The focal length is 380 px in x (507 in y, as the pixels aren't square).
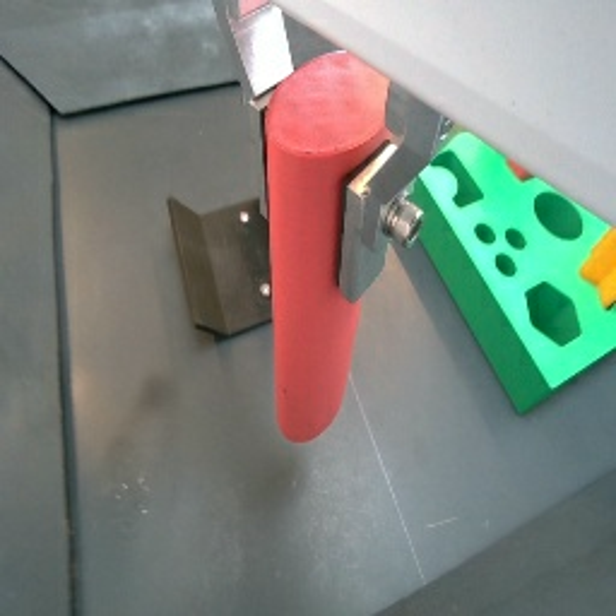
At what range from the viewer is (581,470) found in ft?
1.11

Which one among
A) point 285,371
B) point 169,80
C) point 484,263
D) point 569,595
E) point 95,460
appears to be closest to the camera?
point 285,371

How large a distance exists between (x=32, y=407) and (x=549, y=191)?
527mm

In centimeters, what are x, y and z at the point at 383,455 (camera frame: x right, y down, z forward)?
(7.3, 9.8, 33.0)

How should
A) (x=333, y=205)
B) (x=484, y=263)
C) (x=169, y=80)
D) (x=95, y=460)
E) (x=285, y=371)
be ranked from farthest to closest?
(x=169, y=80) > (x=484, y=263) > (x=95, y=460) > (x=285, y=371) > (x=333, y=205)

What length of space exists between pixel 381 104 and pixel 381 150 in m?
0.01

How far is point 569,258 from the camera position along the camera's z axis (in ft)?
1.22

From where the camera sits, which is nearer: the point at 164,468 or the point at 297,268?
the point at 297,268

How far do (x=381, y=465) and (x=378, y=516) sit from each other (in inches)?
1.25

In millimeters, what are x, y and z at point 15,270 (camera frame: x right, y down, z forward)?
(-258, -25, 336)

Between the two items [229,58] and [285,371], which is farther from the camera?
[229,58]

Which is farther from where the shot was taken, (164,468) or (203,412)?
(203,412)

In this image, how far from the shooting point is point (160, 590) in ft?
0.91

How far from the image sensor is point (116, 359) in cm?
34.6

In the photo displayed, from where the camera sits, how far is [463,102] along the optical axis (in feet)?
0.21

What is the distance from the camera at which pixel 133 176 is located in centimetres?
43.8

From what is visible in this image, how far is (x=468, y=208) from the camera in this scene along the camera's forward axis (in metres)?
0.39

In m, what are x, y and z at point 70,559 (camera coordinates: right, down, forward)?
(-0.172, 0.141, 0.278)

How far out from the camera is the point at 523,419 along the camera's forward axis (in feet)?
1.16

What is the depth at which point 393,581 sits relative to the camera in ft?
0.95

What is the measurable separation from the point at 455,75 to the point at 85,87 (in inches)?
20.91

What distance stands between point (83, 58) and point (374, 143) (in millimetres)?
495

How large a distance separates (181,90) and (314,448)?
1.295 feet
